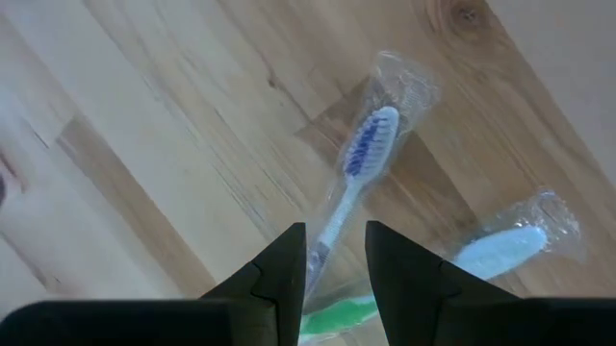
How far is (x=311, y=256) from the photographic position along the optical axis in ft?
0.50

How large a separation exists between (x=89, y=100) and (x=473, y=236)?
199mm

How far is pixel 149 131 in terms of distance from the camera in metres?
0.16

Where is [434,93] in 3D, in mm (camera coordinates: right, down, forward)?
(47, -31, 118)

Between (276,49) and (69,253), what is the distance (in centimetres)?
19.2

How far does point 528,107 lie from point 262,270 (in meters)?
0.11

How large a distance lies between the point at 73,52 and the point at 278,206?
13.2 centimetres

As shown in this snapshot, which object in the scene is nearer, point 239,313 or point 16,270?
point 239,313

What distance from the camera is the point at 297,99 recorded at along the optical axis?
0.13m

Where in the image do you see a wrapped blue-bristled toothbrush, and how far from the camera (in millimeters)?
(351, 183), 132 millimeters

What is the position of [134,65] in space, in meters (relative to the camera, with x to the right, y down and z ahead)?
(-0.086, -0.054, 0.150)

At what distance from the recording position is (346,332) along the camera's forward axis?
0.15 m

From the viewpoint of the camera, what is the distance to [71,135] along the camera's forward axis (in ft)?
0.57

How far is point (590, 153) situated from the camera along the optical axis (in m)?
0.11

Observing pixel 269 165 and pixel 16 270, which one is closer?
pixel 269 165

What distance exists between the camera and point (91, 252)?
197mm

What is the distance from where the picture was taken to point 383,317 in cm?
8.8

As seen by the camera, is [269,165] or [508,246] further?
[269,165]
